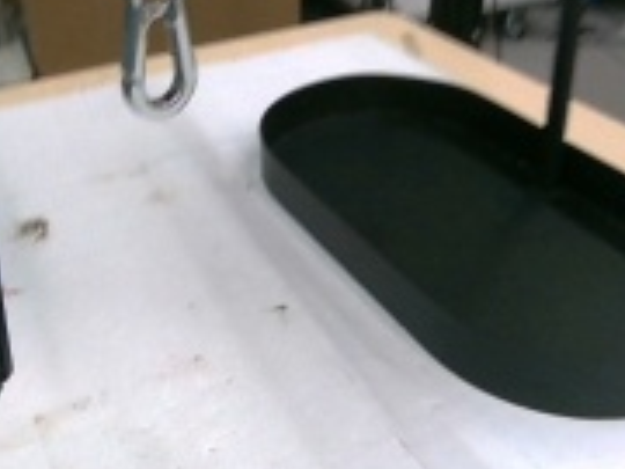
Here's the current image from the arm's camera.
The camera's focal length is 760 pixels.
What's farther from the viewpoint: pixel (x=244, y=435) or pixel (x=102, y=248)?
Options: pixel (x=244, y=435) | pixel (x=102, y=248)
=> pixel (x=102, y=248)
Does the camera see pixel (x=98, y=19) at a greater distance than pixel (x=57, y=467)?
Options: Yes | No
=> Yes
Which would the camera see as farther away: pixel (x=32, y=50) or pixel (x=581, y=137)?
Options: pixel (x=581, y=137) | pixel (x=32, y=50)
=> pixel (x=32, y=50)
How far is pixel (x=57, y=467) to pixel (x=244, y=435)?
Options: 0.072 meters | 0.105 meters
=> 0.072 meters
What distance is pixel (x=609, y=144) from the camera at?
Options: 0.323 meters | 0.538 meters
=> 0.538 meters
